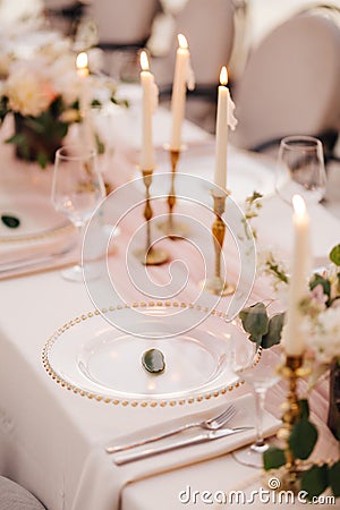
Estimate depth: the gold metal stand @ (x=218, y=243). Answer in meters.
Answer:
About 2.25 m
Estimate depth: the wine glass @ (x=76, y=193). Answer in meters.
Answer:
About 2.39 m
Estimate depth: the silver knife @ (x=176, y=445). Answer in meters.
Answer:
About 1.87 m
